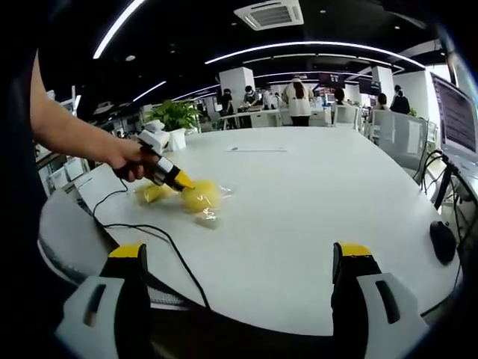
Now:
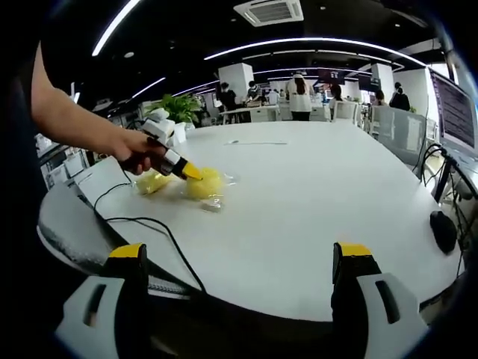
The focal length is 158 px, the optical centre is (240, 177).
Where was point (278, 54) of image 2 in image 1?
[279, 58]
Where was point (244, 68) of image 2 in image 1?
[245, 72]
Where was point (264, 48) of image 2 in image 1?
[264, 52]
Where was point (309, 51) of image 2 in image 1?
[309, 54]
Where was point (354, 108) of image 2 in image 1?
[355, 112]
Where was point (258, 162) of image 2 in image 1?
[256, 171]
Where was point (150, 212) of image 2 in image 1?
[150, 220]
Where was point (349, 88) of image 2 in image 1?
[350, 92]
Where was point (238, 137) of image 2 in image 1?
[238, 143]
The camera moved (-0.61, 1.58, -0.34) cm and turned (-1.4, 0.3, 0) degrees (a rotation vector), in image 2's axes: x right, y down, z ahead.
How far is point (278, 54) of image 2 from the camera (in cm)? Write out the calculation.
In image 1: (279, 58)
Lens distortion: too large to triangulate
Depth by eye ≈ 390.7 cm
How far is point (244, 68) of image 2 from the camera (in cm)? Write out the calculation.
In image 1: (245, 72)
Lens distortion: too large to triangulate
Depth by eye ≈ 448.2 cm
